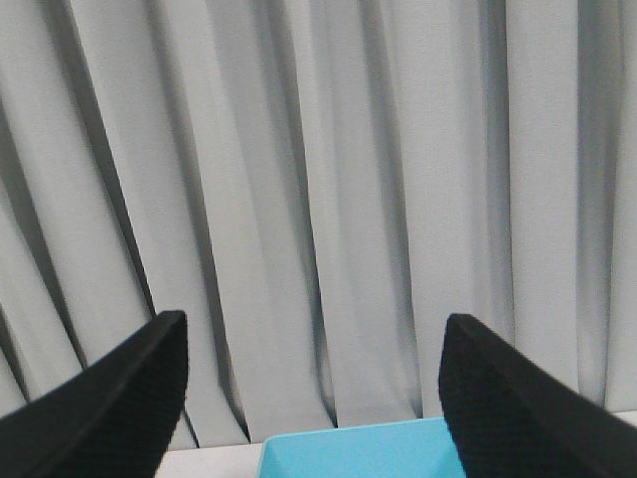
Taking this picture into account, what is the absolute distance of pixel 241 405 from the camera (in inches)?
27.84

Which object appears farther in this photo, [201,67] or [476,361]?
[201,67]

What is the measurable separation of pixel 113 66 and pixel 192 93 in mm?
86

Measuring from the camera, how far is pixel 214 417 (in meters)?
0.698

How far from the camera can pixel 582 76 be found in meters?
0.511

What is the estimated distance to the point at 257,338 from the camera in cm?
63.9

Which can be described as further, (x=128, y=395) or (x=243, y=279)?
(x=243, y=279)

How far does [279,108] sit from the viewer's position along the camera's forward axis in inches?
21.91

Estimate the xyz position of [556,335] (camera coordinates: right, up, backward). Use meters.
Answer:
(0.289, -0.117, -0.611)

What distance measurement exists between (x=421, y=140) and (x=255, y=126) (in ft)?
0.601

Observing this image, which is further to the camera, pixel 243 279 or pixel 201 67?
pixel 243 279

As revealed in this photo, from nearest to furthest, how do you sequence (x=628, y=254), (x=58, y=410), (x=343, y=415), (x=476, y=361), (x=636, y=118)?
(x=58, y=410) → (x=476, y=361) → (x=636, y=118) → (x=628, y=254) → (x=343, y=415)

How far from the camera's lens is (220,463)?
2.248 ft

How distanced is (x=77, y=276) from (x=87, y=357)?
13.9 centimetres

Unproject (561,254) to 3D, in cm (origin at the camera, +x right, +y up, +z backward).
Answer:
(27.4, -1.7, -56.6)

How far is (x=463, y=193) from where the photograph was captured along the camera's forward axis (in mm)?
549

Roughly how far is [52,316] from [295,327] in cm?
32.2

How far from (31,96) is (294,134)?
292 millimetres

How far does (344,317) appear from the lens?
0.615 meters

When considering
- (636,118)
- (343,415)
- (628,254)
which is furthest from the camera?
(343,415)

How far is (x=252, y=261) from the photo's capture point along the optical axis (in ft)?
1.959

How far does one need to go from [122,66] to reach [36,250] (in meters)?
0.280

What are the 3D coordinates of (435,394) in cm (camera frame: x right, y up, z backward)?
(15.5, -20.7, -66.7)
